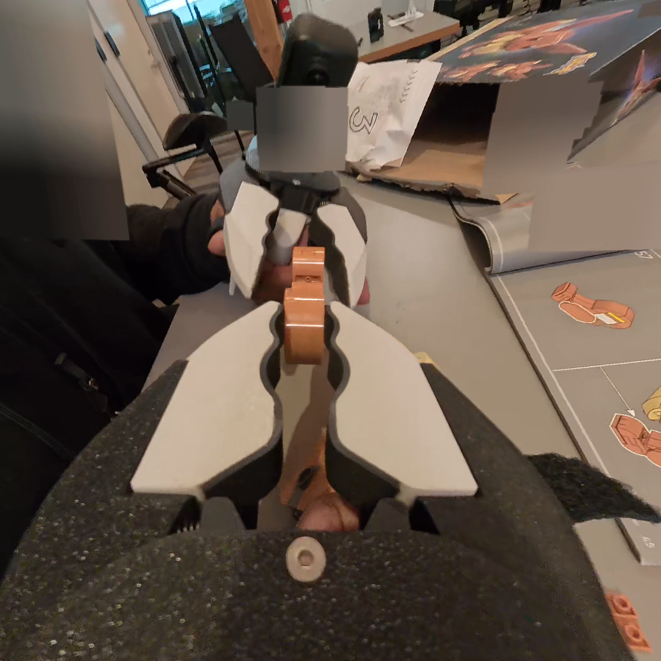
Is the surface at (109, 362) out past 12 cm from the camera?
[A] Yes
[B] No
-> [A]
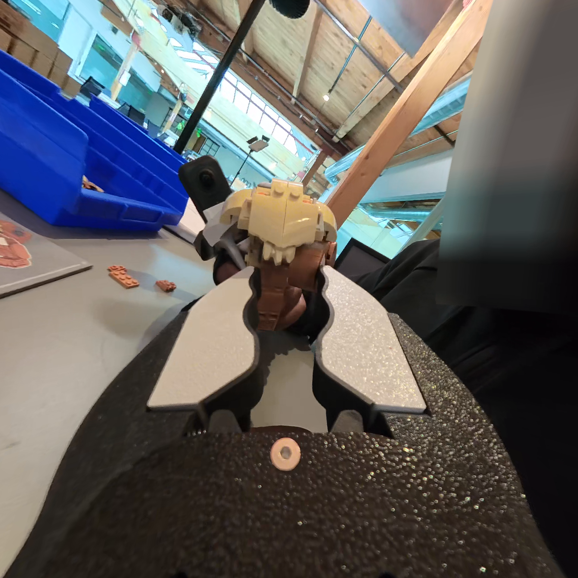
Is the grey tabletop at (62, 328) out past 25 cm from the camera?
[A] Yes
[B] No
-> [B]
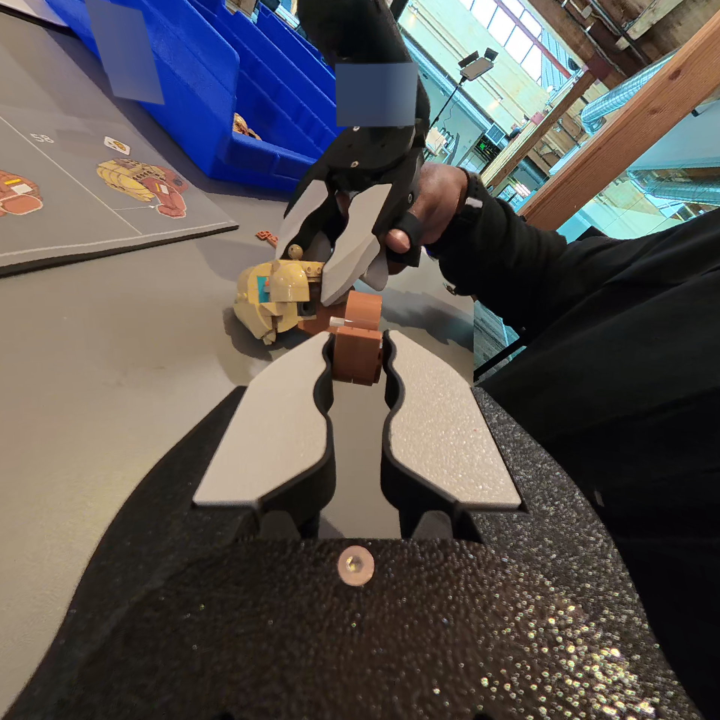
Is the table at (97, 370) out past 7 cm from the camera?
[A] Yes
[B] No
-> [A]
